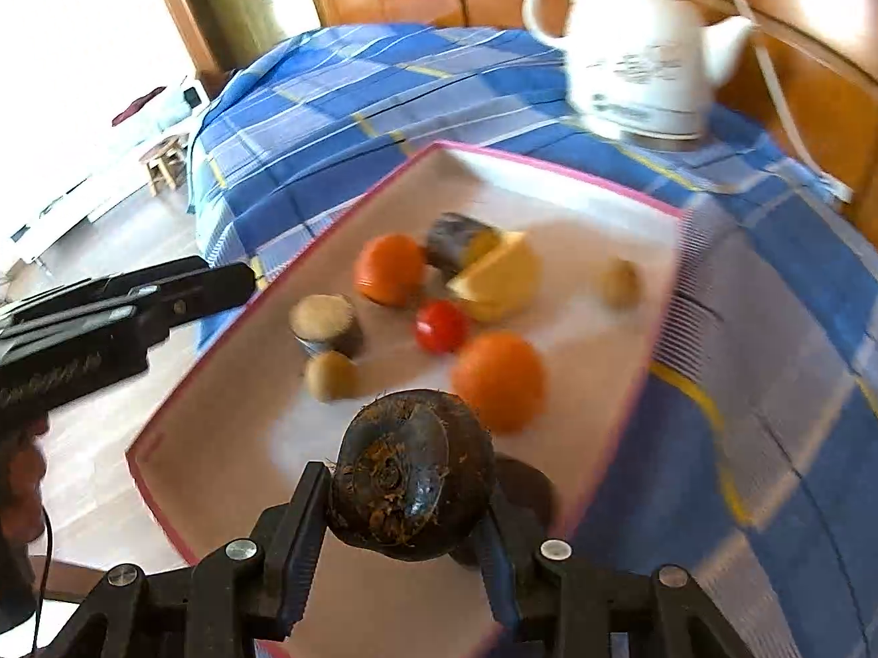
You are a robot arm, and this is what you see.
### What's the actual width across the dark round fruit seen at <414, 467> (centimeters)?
4 centimeters.

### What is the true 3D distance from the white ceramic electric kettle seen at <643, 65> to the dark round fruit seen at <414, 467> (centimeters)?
35 centimeters.

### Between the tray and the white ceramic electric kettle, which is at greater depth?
The white ceramic electric kettle.

